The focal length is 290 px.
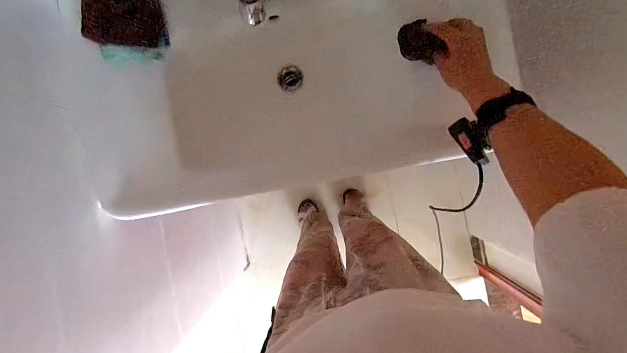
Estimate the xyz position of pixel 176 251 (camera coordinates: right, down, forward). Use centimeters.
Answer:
(-38.1, 20.8, 80.9)

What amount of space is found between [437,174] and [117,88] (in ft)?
4.006

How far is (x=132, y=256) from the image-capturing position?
0.660 meters

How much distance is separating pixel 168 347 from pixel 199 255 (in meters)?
0.284

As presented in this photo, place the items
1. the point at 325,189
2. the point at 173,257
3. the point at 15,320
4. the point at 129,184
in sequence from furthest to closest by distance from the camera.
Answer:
the point at 325,189 → the point at 173,257 → the point at 129,184 → the point at 15,320

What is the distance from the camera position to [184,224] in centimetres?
85.4

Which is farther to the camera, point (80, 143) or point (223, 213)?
point (223, 213)

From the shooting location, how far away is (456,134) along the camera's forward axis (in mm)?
442

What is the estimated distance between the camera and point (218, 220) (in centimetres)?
107.3

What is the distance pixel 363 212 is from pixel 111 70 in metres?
1.043

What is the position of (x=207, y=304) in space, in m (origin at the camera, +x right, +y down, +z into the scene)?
(-0.349, 0.422, 0.963)

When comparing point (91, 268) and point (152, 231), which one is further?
point (152, 231)

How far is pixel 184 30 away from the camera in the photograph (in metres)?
0.715

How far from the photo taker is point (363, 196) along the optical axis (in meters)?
1.349

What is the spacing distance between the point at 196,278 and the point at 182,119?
1.604 ft

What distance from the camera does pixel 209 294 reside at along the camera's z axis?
99.1 cm

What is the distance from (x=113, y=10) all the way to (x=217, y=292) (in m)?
0.892

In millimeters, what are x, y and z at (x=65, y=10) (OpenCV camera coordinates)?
(-527, -352, 616)

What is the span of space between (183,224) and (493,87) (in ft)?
2.650

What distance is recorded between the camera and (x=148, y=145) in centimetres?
73.9

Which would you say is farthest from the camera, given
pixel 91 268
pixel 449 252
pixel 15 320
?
pixel 449 252

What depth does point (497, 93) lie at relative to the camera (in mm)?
393

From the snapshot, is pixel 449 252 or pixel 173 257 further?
pixel 449 252
